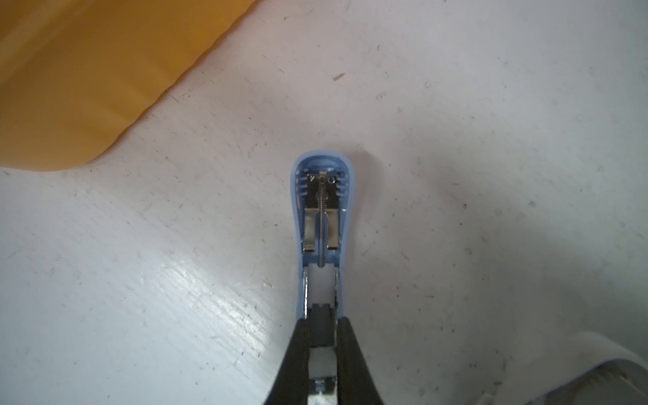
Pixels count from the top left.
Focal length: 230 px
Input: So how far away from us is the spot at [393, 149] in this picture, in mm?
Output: Maybe 138 mm.
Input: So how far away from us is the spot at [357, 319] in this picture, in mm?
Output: Maybe 126 mm.
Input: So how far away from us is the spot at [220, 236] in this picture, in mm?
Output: Maybe 129 mm.
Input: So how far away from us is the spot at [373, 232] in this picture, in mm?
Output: Maybe 132 mm.
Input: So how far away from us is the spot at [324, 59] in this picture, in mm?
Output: Maybe 144 mm.
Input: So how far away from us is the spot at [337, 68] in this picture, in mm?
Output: Maybe 144 mm.
